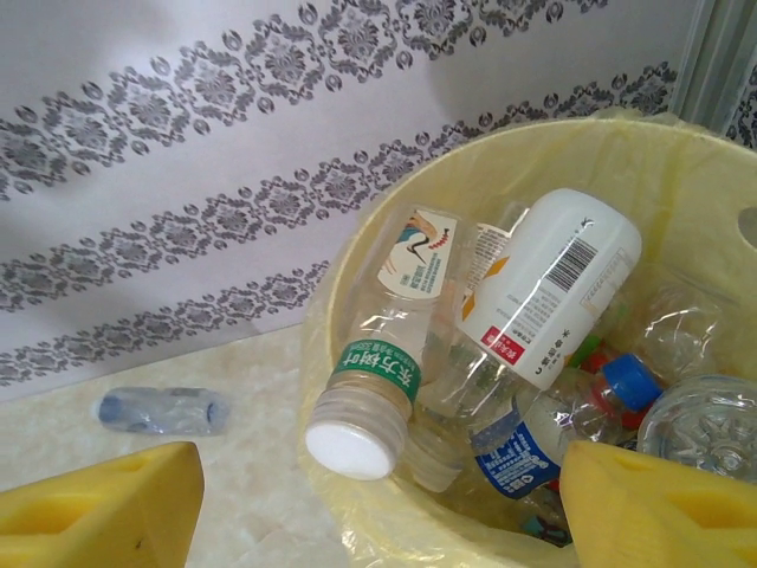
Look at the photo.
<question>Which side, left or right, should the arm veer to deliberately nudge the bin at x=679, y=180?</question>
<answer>Right.</answer>
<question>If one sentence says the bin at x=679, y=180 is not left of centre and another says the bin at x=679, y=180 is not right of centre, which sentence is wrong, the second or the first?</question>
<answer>The second.</answer>
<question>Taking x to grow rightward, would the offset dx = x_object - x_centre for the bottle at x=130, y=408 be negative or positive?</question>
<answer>Negative.</answer>
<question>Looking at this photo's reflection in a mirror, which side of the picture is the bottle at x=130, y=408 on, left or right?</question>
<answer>Right.</answer>
